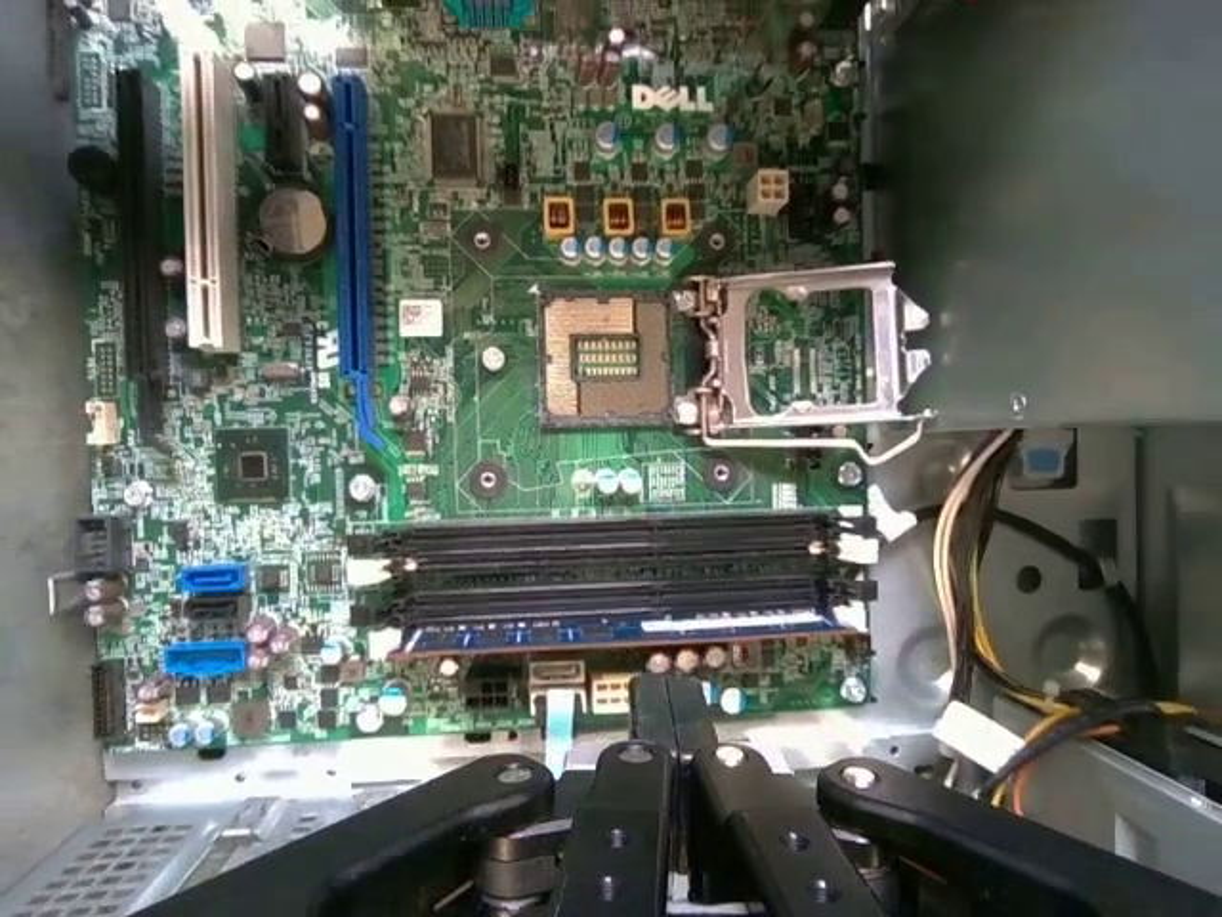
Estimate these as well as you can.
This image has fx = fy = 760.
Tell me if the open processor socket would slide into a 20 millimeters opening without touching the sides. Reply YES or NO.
NO.
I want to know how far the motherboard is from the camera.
237 millimeters.
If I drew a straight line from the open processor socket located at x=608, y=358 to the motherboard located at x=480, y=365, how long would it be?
40 millimeters.
